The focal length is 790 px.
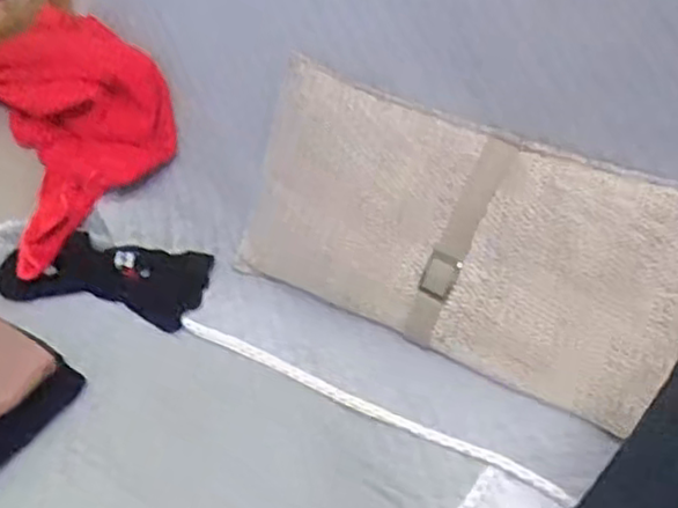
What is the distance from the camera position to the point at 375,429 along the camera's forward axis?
34.86 inches

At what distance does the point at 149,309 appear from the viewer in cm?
106.7

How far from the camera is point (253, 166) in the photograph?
117.9cm

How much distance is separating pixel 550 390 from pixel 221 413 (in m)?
0.38

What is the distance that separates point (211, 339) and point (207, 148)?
1.058 feet

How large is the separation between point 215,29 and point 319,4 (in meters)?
0.18

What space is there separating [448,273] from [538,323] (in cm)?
11.9

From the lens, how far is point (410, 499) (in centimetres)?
81.2

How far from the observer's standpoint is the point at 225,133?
1188 mm

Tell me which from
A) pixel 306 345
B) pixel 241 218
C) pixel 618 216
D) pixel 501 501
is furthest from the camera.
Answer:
pixel 241 218

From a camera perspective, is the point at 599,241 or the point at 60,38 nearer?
the point at 599,241

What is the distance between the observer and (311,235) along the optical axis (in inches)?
40.79

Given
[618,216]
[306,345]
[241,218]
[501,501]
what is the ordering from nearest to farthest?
[501,501], [618,216], [306,345], [241,218]

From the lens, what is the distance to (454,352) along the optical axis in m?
0.96

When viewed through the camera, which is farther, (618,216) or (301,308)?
(301,308)

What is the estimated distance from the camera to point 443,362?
0.96 metres

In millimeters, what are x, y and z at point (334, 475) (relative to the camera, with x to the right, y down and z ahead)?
(-5, 233, 840)

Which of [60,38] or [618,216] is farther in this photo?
[60,38]

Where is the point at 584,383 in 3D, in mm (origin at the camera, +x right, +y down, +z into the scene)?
(271, 143, 894)

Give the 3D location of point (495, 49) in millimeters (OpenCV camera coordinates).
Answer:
(207, -271, 1050)

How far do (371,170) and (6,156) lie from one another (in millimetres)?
672

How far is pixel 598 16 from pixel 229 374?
2.058 feet

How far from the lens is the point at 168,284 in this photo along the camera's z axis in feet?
3.60
